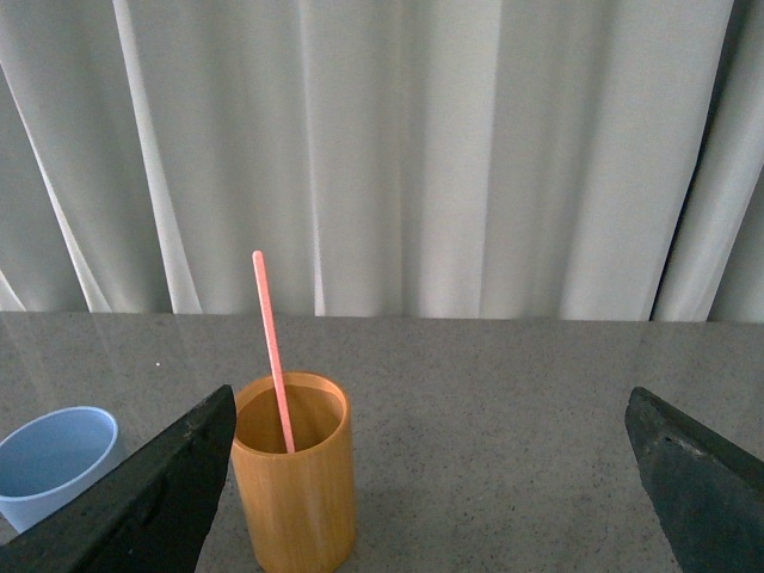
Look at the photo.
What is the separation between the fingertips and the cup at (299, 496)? 226 millimetres.
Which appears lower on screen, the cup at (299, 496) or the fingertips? The cup at (299, 496).
